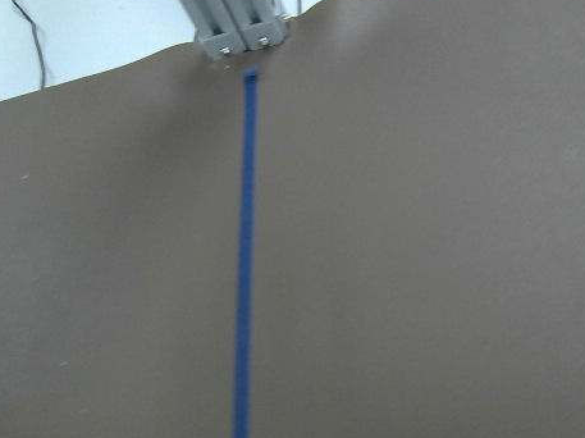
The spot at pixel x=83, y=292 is 0.000 metres above the table.
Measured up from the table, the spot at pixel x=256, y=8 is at 0.031 metres.
